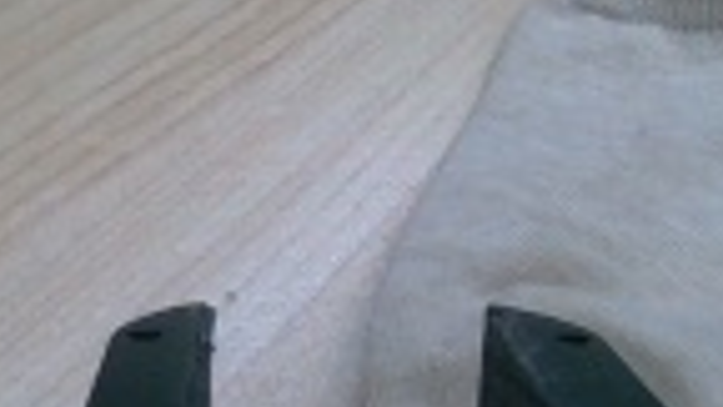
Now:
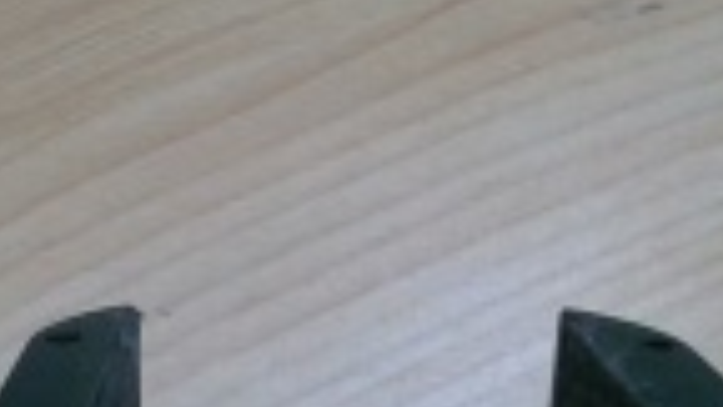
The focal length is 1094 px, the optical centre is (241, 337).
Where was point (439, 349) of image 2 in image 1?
out of view
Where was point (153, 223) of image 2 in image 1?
out of view
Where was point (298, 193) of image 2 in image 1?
out of view
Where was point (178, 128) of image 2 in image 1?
out of view
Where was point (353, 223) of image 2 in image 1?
out of view
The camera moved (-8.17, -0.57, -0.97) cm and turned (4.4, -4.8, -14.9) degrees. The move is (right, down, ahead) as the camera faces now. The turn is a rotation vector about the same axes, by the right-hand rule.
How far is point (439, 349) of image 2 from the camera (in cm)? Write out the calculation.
In image 1: out of view, so can't triangulate
Depth by eye: about 16.7 cm
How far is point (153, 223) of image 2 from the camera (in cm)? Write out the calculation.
In image 1: out of view, so can't triangulate
Depth by eye: about 17.7 cm
